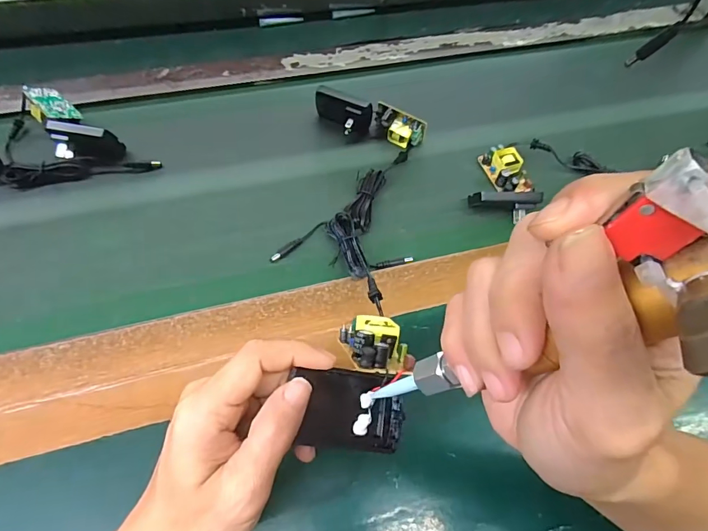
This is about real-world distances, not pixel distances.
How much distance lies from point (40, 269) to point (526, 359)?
44.9 centimetres

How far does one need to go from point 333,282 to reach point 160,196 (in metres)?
0.217

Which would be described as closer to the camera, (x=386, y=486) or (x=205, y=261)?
(x=386, y=486)

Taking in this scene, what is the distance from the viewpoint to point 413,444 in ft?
1.112

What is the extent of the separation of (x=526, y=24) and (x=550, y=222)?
2.111ft

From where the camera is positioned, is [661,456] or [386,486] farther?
[386,486]

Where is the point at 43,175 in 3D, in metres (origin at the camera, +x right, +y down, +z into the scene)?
(-0.327, -0.094, 0.441)

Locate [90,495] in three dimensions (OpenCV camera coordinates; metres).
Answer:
(-0.198, 0.173, 0.315)

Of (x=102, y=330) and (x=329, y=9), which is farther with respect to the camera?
(x=329, y=9)

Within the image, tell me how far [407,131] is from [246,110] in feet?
0.629

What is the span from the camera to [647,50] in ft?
0.940

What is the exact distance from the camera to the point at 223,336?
0.374m

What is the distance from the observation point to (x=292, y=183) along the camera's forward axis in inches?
18.22

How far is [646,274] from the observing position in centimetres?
11.0

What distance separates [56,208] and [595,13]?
2.596 ft

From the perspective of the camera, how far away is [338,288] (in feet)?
1.328

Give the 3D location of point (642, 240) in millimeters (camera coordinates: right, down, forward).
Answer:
(75, -7, 111)

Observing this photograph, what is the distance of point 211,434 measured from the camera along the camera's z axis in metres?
0.201

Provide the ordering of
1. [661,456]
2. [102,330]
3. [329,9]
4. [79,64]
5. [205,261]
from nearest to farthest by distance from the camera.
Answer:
[661,456], [102,330], [205,261], [79,64], [329,9]

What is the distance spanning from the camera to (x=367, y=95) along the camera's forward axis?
1.809 feet

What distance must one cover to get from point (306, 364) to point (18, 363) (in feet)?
0.929

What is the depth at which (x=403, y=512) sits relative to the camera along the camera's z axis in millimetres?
318

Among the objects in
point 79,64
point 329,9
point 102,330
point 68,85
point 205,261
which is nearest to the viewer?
point 102,330
